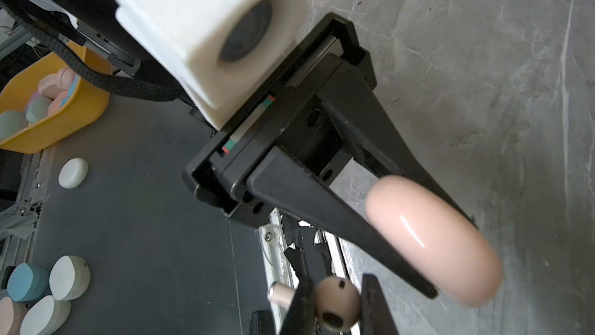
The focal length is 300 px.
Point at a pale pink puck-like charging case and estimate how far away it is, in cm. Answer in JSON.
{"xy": [436, 242], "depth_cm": 9.4}
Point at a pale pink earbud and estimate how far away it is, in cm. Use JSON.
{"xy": [337, 303], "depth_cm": 8.9}
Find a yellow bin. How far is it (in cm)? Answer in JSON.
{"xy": [50, 122], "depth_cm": 52.6}
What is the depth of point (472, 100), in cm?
32.3
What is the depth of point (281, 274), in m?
0.323
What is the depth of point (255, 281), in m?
0.331
